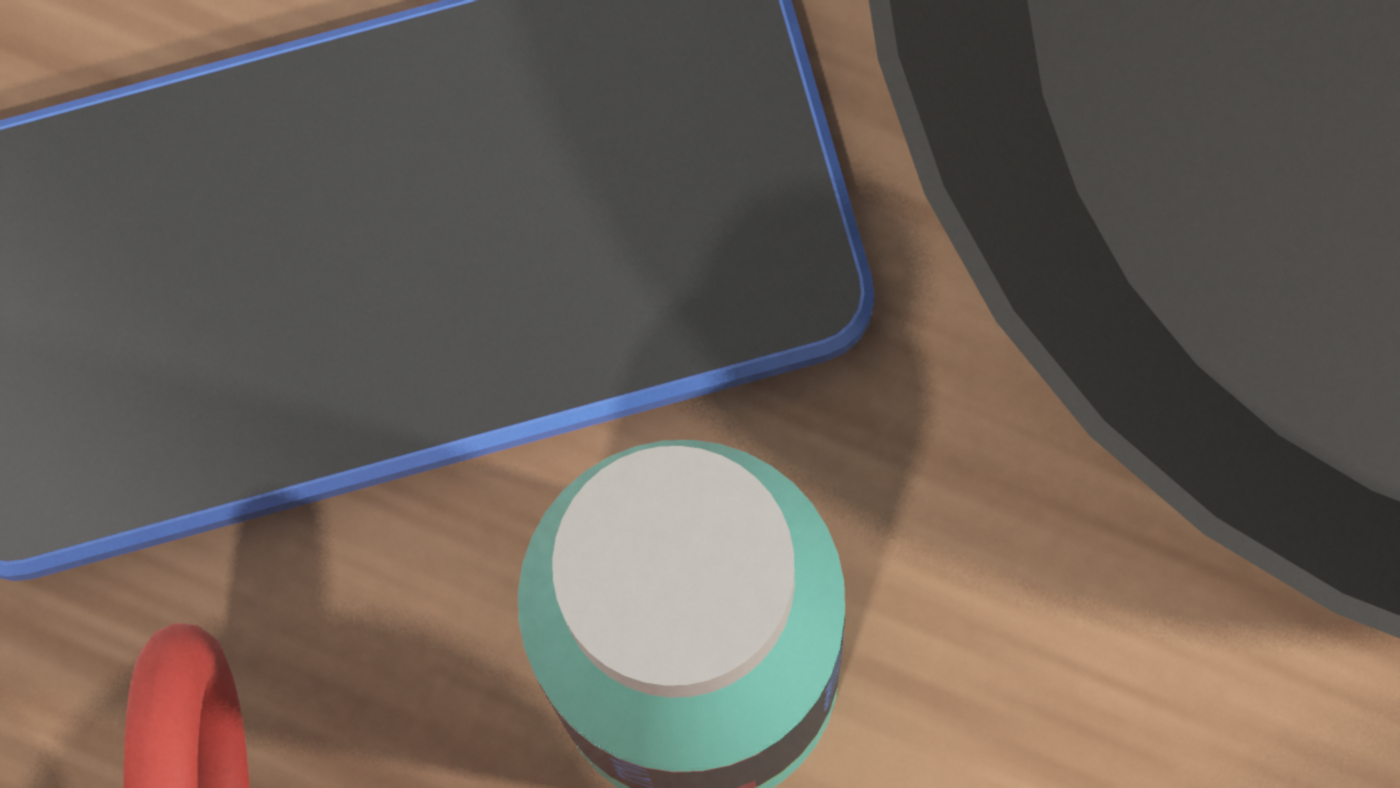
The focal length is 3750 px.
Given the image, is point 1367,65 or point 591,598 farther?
point 1367,65

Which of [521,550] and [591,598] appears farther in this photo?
[521,550]

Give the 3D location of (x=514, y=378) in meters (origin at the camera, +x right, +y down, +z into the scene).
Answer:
(-0.028, -0.002, 0.567)

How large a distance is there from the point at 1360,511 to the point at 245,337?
0.555ft

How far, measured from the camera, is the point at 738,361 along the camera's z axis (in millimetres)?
566

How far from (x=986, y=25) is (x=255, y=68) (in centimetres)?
11.2

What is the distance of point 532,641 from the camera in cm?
49.1

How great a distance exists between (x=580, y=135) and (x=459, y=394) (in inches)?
1.74

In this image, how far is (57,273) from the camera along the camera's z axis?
1.876 feet

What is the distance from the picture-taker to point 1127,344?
1.814 feet

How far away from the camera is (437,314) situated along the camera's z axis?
569mm

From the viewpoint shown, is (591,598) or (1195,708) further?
(1195,708)

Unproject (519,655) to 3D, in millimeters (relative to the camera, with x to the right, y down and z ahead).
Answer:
(-27, 40, 567)

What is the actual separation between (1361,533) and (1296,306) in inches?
1.66

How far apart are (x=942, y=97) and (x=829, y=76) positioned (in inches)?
1.65

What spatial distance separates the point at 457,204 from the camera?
1.877 feet

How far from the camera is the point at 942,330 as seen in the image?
57.5 centimetres

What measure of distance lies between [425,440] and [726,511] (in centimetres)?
11.0

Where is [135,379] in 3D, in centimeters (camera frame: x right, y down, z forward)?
(-8.6, -0.2, 56.8)

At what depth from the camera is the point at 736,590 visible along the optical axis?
463 millimetres

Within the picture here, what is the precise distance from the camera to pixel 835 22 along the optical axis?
1.919ft
